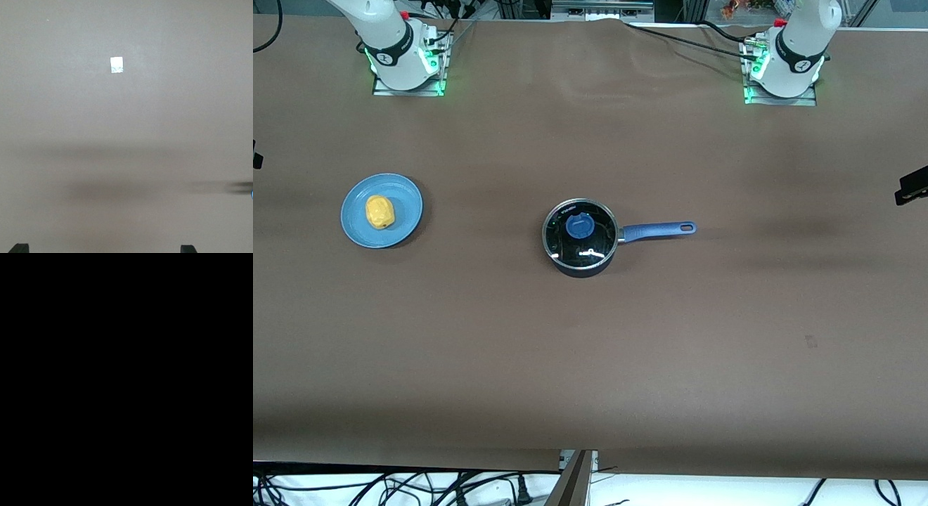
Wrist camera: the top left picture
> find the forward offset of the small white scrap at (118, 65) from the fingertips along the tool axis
15.0in
